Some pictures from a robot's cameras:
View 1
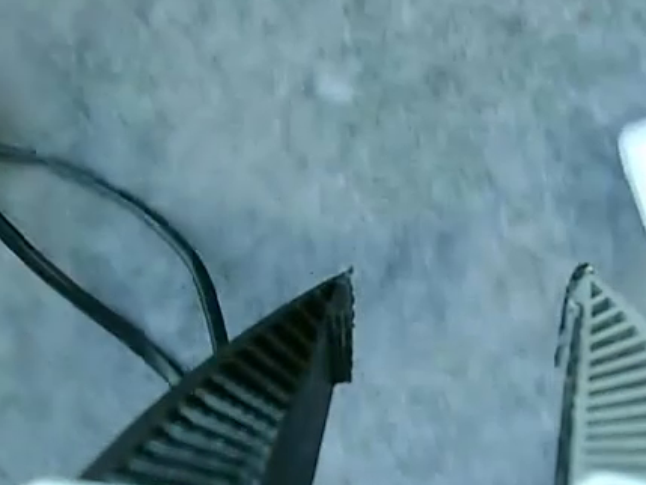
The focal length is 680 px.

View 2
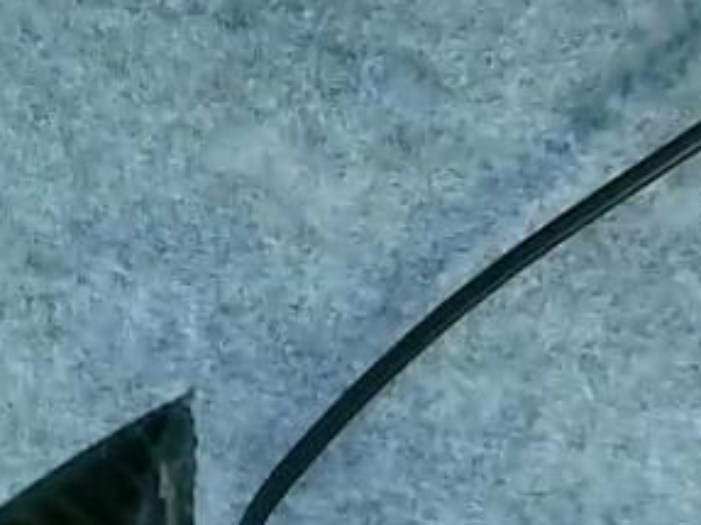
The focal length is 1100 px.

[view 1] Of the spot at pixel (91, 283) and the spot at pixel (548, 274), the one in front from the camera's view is the spot at pixel (548, 274).
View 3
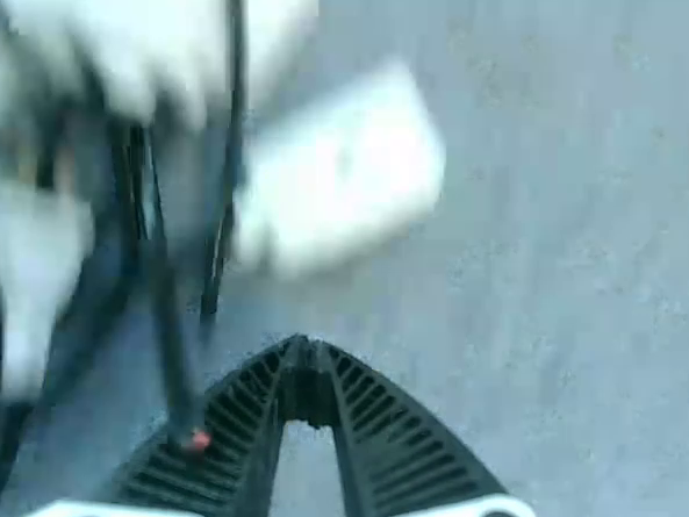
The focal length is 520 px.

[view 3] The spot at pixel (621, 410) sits 19.0 cm from the camera.
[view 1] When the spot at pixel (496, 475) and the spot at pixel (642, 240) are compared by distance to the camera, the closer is the spot at pixel (642, 240).
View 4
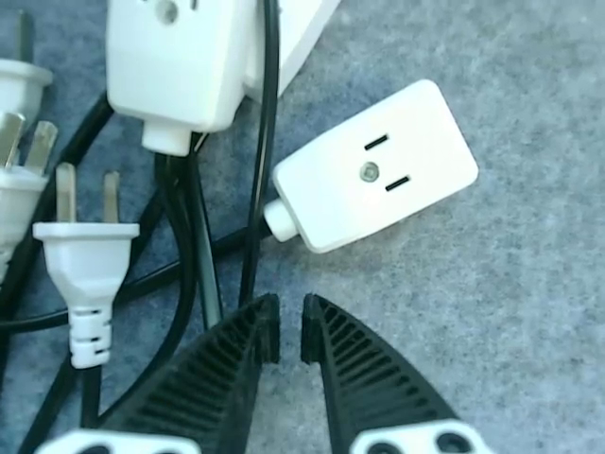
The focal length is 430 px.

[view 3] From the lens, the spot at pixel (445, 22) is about 24.1 cm away.
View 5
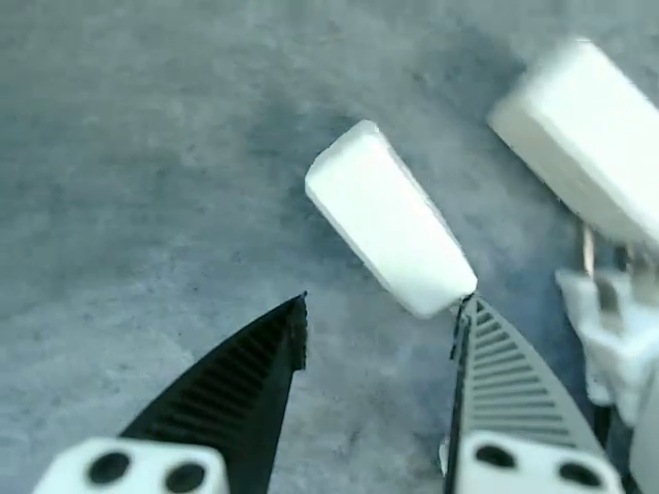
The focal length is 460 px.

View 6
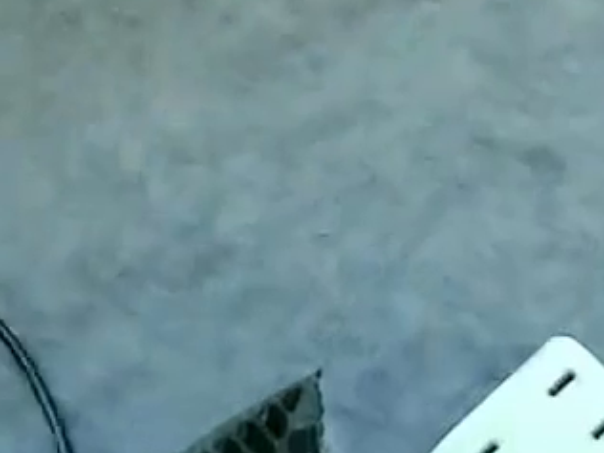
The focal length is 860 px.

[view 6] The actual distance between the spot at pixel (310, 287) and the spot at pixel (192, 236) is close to 3.6 cm.
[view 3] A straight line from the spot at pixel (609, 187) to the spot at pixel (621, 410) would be 9.4 cm long.
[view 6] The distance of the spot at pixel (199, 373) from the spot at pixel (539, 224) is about 8.7 cm.
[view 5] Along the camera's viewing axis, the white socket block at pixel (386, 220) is 12.3 cm out.
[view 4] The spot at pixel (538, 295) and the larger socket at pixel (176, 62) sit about 12.1 cm from each other.
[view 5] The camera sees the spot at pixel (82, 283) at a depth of 14.9 cm.
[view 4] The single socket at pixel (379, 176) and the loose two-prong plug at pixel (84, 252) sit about 7.7 cm from each other.
